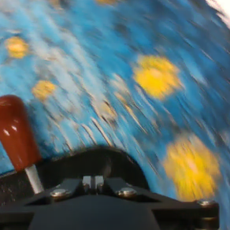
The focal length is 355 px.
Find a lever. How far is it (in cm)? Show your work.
Position in the image: (14, 133)
Endpoints: (5, 150), (34, 139)
Size in the image = √((34 - 5)² + (150 - 139)²) = 31 px
True size ≈ 3.0 cm
Distance = focal length × true size / size in the image = 355 × 3.0 / 31 = 34.4 cm
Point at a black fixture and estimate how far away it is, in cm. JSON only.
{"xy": [81, 161], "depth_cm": 37.6}
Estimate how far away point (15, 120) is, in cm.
35.3
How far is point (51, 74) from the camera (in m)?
0.391
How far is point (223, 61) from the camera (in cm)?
38.2
